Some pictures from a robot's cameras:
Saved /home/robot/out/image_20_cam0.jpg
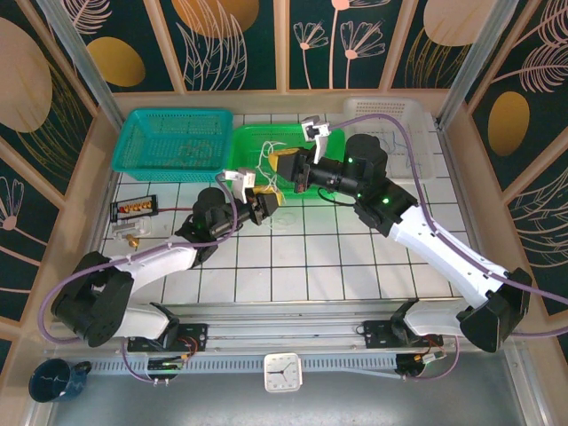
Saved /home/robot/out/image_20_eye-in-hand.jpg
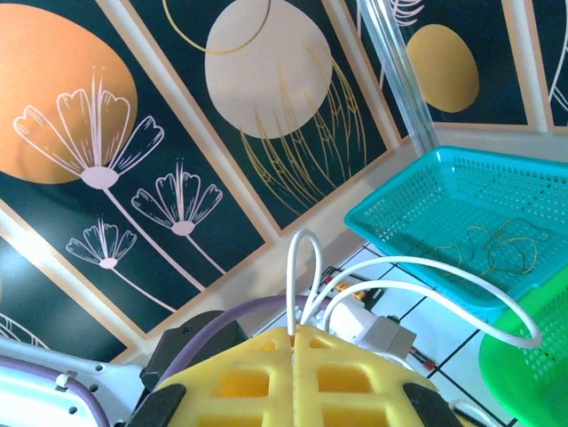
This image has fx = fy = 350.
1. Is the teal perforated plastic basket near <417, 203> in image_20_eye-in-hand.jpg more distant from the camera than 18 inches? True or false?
True
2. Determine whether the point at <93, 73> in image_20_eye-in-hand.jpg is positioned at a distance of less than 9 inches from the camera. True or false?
False
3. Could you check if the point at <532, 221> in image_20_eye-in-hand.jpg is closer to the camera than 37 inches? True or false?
True
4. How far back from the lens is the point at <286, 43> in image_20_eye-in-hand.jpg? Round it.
Approx. 26 inches
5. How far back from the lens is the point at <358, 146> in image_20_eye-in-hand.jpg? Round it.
Approx. 31 inches
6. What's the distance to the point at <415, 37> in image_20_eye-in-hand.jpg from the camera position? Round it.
Approx. 27 inches
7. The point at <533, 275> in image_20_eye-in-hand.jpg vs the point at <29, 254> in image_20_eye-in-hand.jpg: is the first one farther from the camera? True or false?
False
